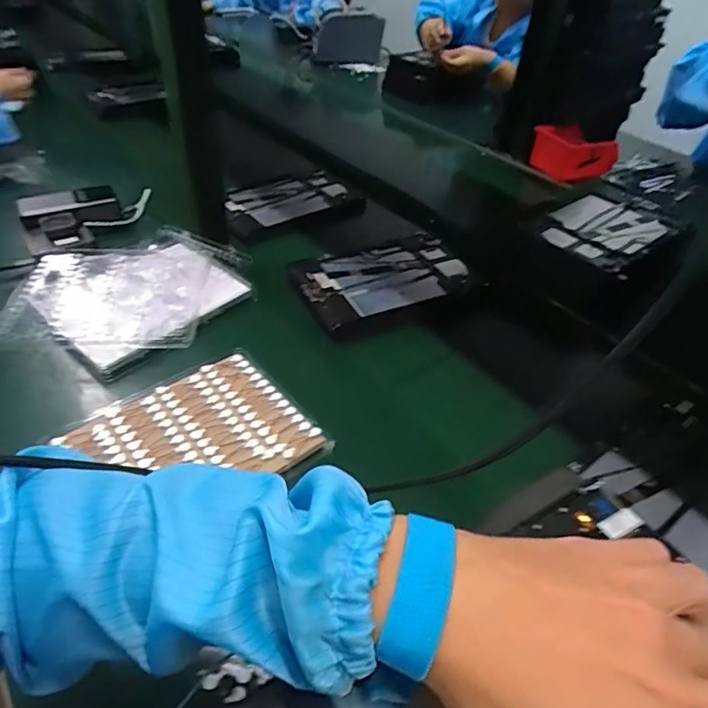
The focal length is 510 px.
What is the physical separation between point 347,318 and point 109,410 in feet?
0.94

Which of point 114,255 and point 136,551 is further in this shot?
point 114,255

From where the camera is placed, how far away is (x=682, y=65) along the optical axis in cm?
108.7

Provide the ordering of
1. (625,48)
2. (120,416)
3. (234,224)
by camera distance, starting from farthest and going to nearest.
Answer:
(625,48) > (234,224) > (120,416)

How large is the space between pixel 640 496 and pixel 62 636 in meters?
0.45

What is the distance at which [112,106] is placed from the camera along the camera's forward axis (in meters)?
1.17

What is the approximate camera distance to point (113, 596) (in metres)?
0.20

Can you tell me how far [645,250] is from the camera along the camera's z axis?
70.3cm

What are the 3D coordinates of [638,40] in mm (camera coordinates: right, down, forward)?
(558, -615, 1019)

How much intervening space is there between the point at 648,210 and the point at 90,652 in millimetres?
886

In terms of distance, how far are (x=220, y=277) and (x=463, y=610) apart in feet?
1.82

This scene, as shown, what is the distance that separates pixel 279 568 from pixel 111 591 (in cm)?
8.1

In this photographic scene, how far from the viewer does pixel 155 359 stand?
555mm

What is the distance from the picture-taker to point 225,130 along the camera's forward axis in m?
1.10

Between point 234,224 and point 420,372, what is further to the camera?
point 234,224

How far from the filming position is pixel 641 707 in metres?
0.16

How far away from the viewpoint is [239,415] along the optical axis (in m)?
0.50

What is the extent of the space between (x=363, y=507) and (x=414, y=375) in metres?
0.40

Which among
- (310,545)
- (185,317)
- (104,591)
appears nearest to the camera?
(310,545)

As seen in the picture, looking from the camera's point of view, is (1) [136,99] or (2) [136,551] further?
(1) [136,99]

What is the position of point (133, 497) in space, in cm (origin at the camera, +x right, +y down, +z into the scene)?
(-9.3, 6.0, 21.2)

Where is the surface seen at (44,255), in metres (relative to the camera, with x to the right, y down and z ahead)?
(-0.402, -0.127, 0.660)

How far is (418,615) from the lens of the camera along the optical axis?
0.576 ft
